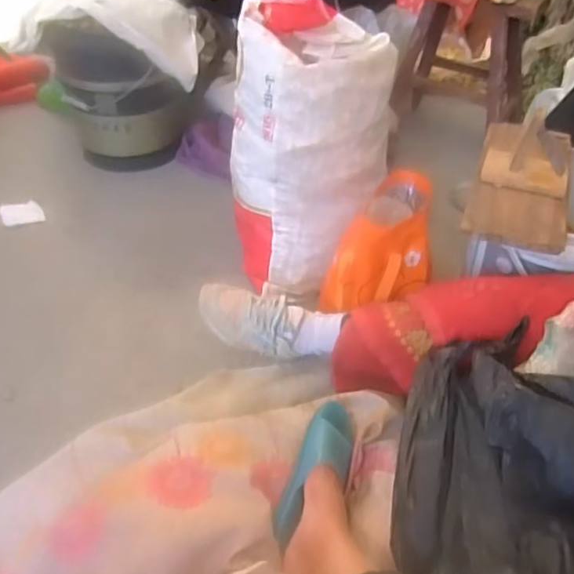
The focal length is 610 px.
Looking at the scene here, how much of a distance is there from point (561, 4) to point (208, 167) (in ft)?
4.35

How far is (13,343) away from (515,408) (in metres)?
0.92

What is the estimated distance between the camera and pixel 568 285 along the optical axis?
0.93m

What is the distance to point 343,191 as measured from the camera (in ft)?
3.97

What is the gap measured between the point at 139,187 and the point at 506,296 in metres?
0.99

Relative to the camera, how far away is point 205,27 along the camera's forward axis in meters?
1.86

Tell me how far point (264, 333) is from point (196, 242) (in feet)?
1.39

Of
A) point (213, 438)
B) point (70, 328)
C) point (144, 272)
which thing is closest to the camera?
point (213, 438)

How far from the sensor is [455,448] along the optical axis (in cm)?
81.3

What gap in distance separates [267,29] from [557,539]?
96.9 centimetres

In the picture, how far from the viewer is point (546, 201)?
3.276 feet

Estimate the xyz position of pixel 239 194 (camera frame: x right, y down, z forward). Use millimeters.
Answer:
(-97, -192, 1281)

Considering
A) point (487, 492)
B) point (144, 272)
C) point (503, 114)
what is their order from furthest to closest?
1. point (503, 114)
2. point (144, 272)
3. point (487, 492)

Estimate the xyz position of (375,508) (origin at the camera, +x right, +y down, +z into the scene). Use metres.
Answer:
(0.128, 0.321, 0.881)

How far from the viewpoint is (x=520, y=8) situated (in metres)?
1.47

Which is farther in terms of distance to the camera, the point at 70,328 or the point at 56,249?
the point at 56,249

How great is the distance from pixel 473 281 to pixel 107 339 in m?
0.70

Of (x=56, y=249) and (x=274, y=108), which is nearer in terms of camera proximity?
(x=274, y=108)

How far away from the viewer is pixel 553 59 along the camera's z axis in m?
1.81

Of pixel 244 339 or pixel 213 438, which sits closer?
pixel 213 438

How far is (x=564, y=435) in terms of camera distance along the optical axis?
0.71 metres

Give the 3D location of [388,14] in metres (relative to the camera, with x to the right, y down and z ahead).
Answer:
(0.313, -0.837, 1.881)

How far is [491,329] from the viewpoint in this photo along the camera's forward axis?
909mm
